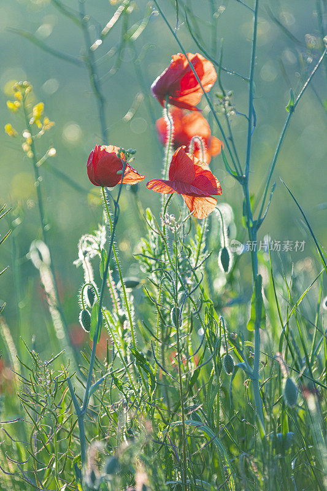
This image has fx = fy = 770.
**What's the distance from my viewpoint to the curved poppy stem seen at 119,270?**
68.0 cm from the camera.

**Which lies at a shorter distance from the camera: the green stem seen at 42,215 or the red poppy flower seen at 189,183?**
The red poppy flower is the nearer one.

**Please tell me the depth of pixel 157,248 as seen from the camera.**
Estimated at 79.5 cm.

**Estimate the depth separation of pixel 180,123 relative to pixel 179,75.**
16.2 cm.

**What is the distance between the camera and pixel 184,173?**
Somewhere near 68.0 cm.

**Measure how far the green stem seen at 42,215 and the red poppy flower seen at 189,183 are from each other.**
Around 22.1 cm.

